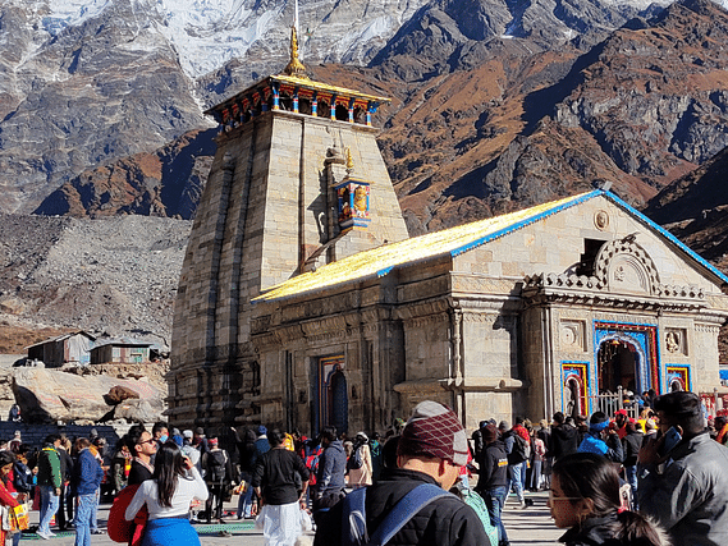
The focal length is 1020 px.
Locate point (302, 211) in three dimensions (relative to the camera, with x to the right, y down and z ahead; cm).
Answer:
(-211, -211, 3500)

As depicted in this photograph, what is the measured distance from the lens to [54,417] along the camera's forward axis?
4515 cm

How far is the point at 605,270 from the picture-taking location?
25189 millimetres

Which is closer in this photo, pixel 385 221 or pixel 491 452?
pixel 491 452

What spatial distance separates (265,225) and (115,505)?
1023 inches

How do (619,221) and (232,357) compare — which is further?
(232,357)

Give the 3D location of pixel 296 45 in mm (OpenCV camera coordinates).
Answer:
(-2662, -8942, 40070)

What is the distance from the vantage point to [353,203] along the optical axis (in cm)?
3491

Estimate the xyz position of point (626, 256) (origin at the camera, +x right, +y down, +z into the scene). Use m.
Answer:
(6.61, -0.42, 25.62)

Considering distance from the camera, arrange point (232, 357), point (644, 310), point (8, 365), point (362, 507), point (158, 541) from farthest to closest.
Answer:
1. point (8, 365)
2. point (232, 357)
3. point (644, 310)
4. point (158, 541)
5. point (362, 507)

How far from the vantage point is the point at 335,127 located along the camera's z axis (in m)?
37.5

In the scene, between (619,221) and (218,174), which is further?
(218,174)

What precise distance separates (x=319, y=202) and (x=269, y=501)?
23168 millimetres

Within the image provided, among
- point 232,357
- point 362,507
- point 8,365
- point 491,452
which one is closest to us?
point 362,507

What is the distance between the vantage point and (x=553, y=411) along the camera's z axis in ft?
79.1

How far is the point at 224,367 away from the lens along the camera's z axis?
34.1m

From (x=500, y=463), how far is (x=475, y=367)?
1190cm

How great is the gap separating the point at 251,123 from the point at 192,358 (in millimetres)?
8777

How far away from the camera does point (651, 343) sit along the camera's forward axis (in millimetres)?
26326

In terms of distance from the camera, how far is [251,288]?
111ft

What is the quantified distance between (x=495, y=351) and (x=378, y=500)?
66.3 ft

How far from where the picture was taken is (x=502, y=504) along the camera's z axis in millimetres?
12448

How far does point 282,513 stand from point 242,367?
21003 millimetres
